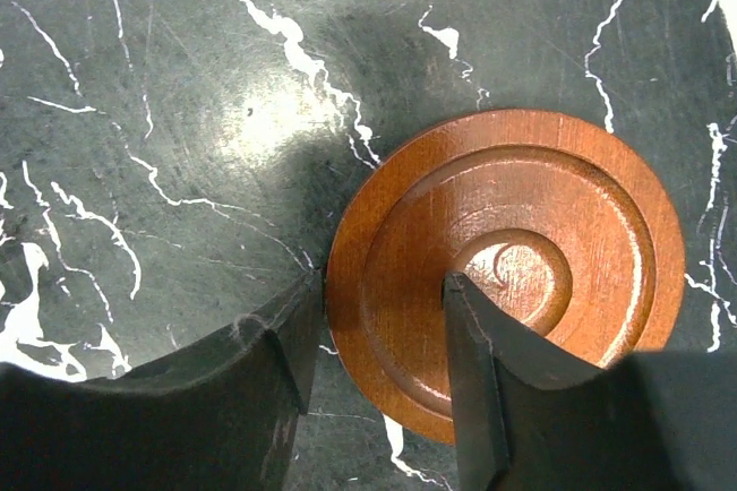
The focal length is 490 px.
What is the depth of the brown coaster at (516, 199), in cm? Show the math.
Real size ≈ 10.7 cm
Edge pixels: (333, 334), (661, 185)
Size in pixels = √((661 − 333)² + (334 − 185)²) = 360 px
Distance = focal length × real size / size in pixels = 490 × 10.7 / 360 = 14.6 cm
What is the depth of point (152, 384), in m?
0.065
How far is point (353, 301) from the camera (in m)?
0.147
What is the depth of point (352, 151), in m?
0.144
